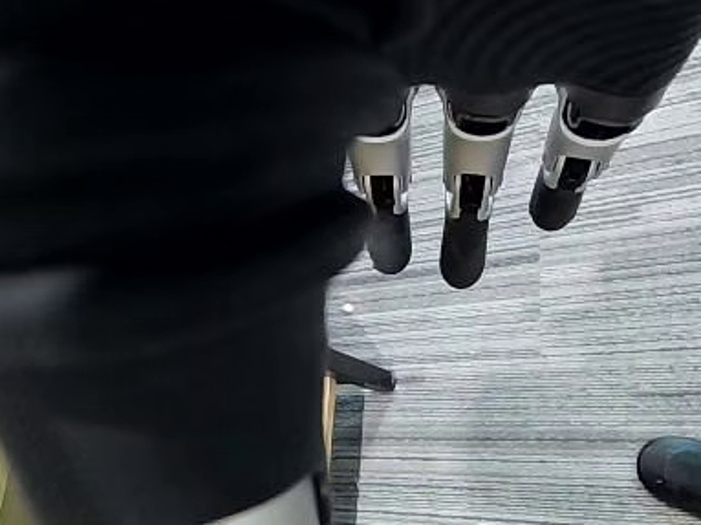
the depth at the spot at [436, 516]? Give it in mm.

612

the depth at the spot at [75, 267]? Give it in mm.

49

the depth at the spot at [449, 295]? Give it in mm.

689

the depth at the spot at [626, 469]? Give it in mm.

522

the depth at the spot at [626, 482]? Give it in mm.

518

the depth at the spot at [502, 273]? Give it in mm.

659

